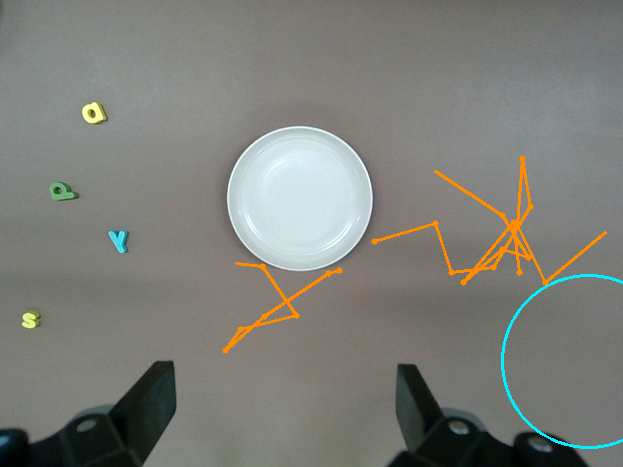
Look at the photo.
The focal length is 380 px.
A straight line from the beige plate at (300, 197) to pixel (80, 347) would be 42 centimeters long.
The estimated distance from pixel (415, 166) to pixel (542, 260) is 24 centimeters.
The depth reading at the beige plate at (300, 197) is 53 centimeters.
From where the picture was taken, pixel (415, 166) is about 53 centimeters away.
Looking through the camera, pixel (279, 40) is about 49 centimeters away.
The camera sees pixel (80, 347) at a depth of 58 centimeters.
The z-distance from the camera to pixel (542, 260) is 56 centimeters.
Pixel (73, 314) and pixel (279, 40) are 50 centimeters apart.
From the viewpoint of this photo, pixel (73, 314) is 57 centimeters away.
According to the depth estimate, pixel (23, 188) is 53 centimeters from the camera.
